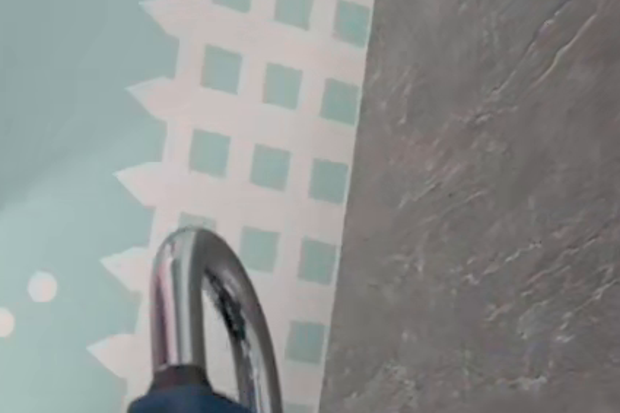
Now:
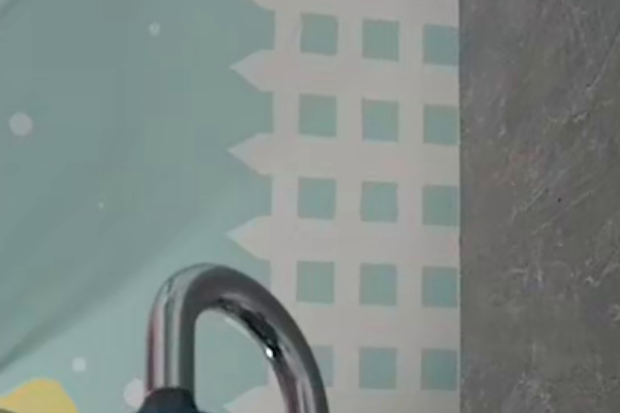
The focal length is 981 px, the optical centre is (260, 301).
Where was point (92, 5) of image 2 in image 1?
out of view
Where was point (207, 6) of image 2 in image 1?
out of view
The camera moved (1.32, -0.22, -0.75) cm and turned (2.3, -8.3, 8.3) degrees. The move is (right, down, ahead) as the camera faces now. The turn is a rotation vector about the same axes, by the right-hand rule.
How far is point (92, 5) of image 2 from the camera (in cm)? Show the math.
Match in image 1: out of view, so can't triangulate
Estimated depth: about 73.3 cm
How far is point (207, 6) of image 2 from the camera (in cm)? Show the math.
Match in image 1: out of view, so can't triangulate
Estimated depth: about 74.9 cm
